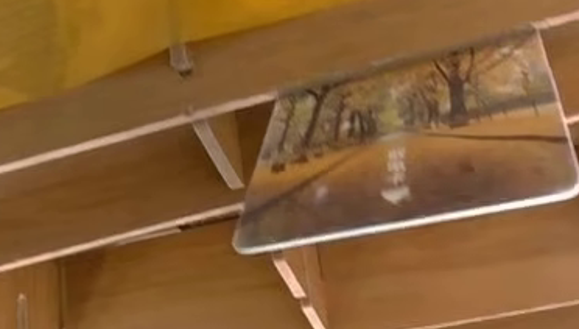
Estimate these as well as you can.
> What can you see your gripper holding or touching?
Nothing that I can see
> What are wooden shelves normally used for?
Storing or displaying things
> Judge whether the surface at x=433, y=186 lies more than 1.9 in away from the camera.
yep
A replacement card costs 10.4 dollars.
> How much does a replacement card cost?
10.4 dollars
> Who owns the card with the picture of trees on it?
I can't tell who owns it from the photo.
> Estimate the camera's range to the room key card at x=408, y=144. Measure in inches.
about 5.1 in
